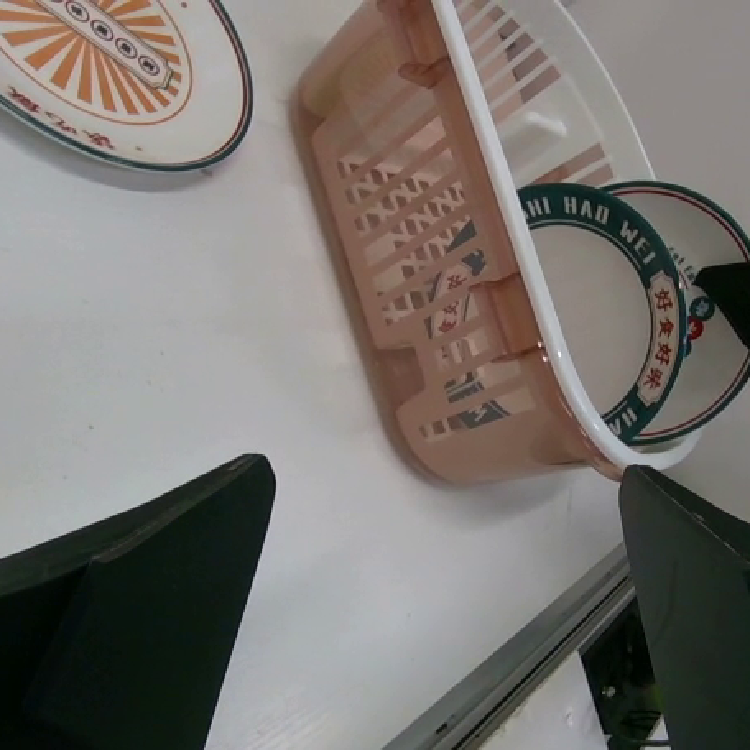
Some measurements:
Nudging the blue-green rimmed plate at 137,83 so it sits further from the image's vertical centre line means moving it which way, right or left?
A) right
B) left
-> B)
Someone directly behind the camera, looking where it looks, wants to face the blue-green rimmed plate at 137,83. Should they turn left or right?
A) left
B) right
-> A)
